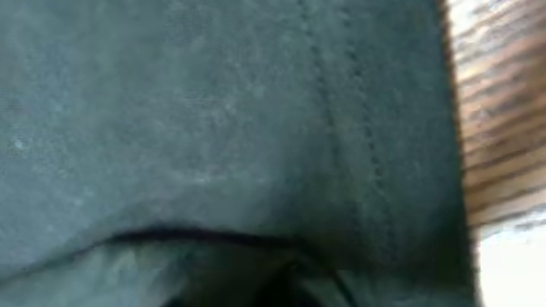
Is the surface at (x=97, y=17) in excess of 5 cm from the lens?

yes

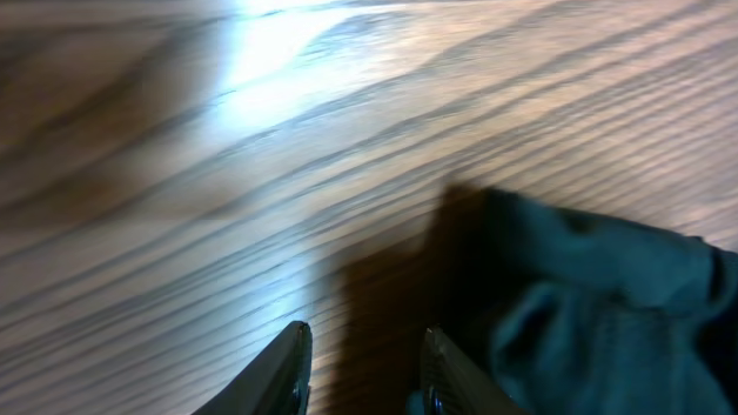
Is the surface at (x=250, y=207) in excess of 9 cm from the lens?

yes

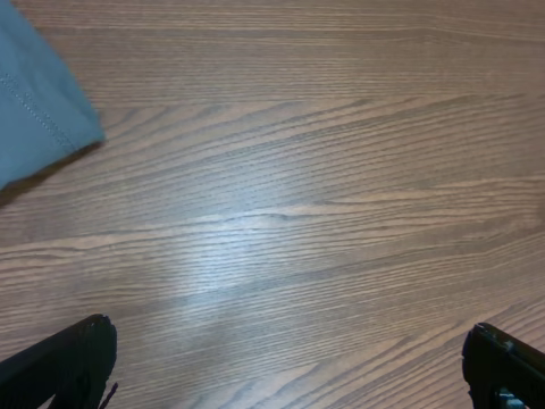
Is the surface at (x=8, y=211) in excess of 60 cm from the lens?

no

